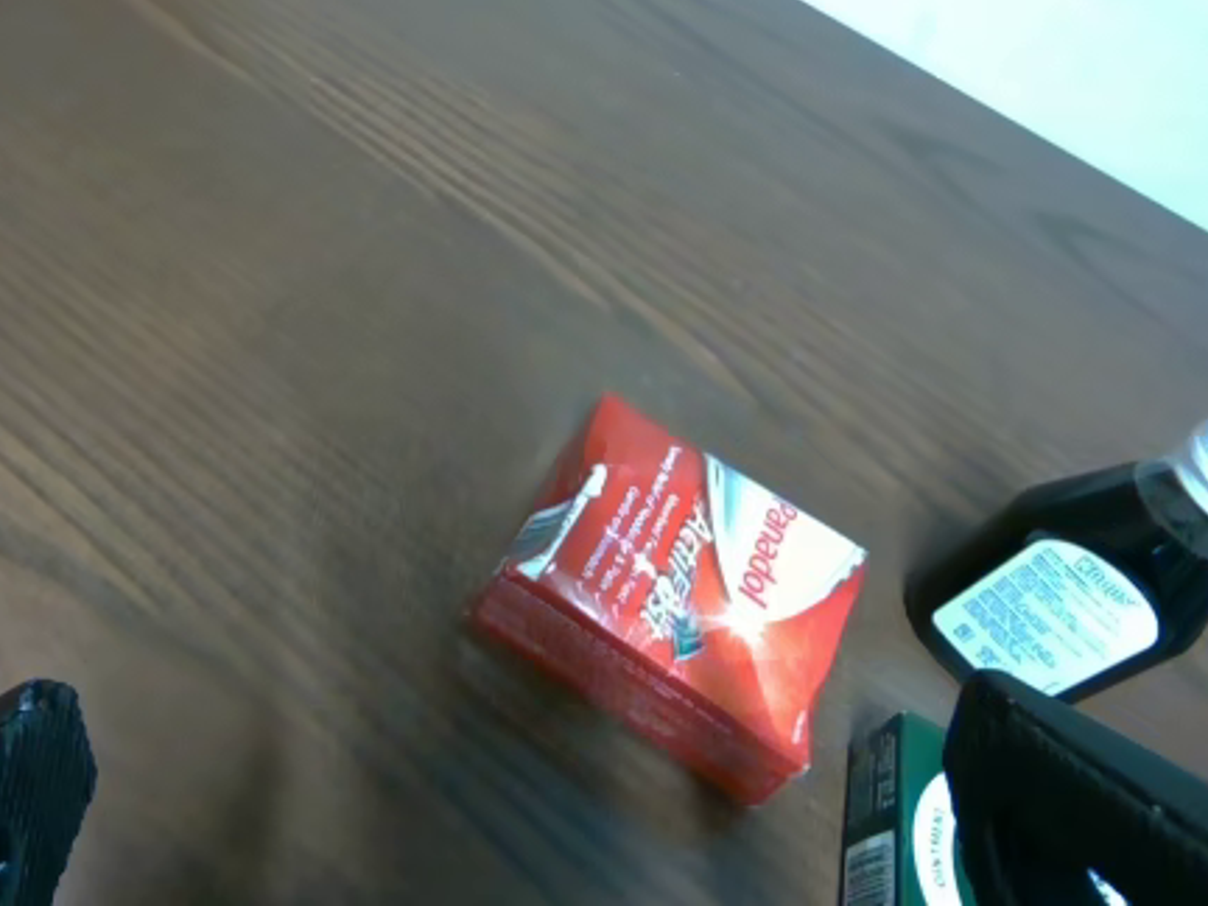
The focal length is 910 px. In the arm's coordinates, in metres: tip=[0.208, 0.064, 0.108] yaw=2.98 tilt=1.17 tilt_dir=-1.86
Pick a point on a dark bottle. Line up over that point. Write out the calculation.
Dark bottle: at (1119, 557)
Going straight down, the gripper lands: below the image
Error right in the image ≈ 0.177 m
Error up in the image ≈ 0.079 m
Image right, in the arm's axes = (cos(yaw), sin(yaw)) = (cos(2.98), sin(2.98)) = (-0.987, 0.161)
Image up, in the arm's axes = (-sin(yaw), cos(yaw)) = (-0.161, -0.987)
Move = error right × image right + error up × image up = 0.177 × (-0.987, 0.161) + 0.079 × (-0.161, -0.987) = (-0.187, -0.049) m
Target = tip + move = (0.208, 0.064) + (-0.187, -0.049) = (0.021, 0.015) m
Length of the move = √((-0.187)² + (-0.049)²) = 0.193 m
Lined up before the move (within 0.02 m)? 0.193 ≥ 0.02, so no
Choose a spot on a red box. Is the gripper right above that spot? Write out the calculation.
Red box: at (672, 597)
Going straight down, the gripper lands: below the image
Error right in the image ≈ 0.072 m
Error up in the image ≈ 0.069 m
Image right, in the arm's axes = (cos(yaw), sin(yaw)) = (cos(2.98), sin(2.98)) = (-0.987, 0.161)
Image up, in the arm's axes = (-sin(yaw), cos(yaw)) = (-0.161, -0.987)
Move = error right × image right + error up × image up = 0.072 × (-0.987, 0.161) + 0.069 × (-0.161, -0.987) = (-0.082, -0.057) m
Target = tip + move = (0.208, 0.064) + (-0.082, -0.057) = (0.126, 0.007) m
Length of the move = √((-0.082)² + (-0.057)²) = 0.100 m
Lined up (within 0.02 m)? 0.100 ≥ 0.02, so no
